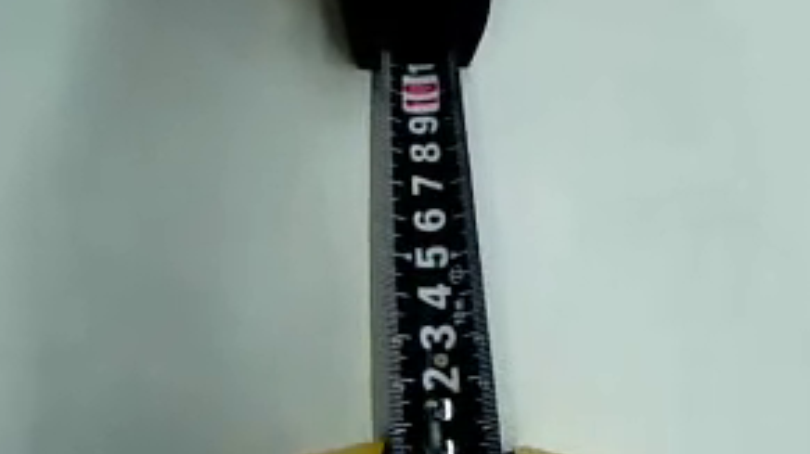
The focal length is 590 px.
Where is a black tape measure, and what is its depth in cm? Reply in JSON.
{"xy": [441, 433], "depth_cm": 11.7}
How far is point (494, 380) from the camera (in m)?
0.126
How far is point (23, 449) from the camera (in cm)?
11.3
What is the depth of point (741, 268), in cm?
15.3
